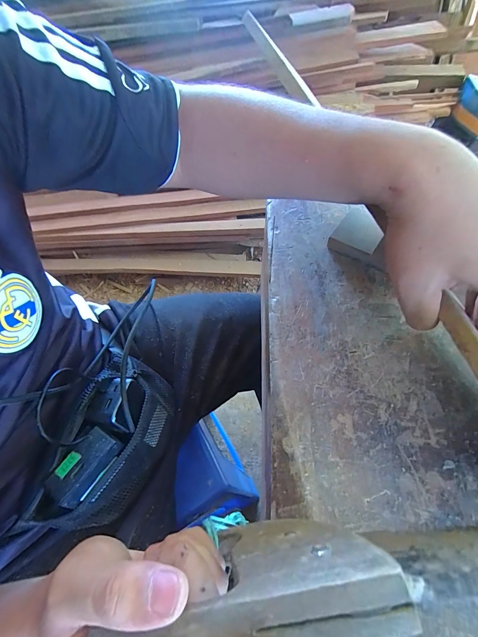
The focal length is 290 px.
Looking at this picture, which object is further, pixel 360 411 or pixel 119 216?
pixel 119 216

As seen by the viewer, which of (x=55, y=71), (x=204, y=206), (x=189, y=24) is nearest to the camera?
(x=55, y=71)

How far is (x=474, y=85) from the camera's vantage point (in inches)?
52.99

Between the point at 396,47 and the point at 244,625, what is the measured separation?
1.971 metres

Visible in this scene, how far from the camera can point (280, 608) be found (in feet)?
0.378

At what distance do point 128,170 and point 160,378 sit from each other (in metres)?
0.277

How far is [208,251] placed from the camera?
1309 mm

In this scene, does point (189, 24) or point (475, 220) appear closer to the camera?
point (475, 220)

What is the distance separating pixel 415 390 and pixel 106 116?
361 millimetres

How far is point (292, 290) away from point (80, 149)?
0.243 metres

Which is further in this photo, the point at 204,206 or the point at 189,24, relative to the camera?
the point at 189,24

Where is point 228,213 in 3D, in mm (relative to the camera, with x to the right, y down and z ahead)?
(-45, -469, 1297)

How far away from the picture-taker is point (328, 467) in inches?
9.77

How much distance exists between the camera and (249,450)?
2.984ft

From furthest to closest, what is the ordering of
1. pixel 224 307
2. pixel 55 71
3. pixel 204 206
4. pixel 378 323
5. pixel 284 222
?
pixel 204 206 > pixel 224 307 > pixel 284 222 > pixel 378 323 > pixel 55 71

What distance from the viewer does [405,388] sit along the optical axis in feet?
0.914

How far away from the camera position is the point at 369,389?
0.280 meters

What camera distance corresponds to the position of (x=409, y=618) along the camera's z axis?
10.8cm

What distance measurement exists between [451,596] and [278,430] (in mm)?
158

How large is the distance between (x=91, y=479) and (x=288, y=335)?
25.6cm

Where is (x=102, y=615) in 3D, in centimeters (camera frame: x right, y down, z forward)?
(-5.5, 12.1, 11.8)

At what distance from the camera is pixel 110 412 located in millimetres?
323

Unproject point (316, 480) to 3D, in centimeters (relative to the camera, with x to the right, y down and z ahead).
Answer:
(6.5, 13.6, 24.3)
